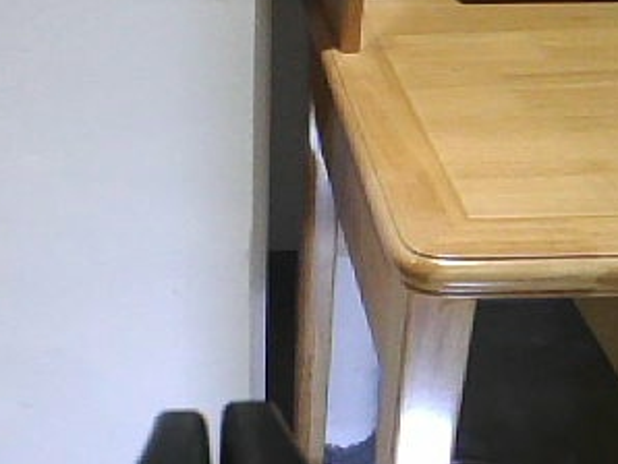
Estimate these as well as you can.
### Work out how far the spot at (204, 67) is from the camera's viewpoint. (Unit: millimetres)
approximately 771 millimetres

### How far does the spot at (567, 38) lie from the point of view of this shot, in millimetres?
approximately 816 millimetres

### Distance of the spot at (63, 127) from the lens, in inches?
approximately 30.9 inches

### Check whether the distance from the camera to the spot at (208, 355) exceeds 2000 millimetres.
no

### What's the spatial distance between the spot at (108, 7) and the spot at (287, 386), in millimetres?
approximately 617 millimetres

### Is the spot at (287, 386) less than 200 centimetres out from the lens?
yes

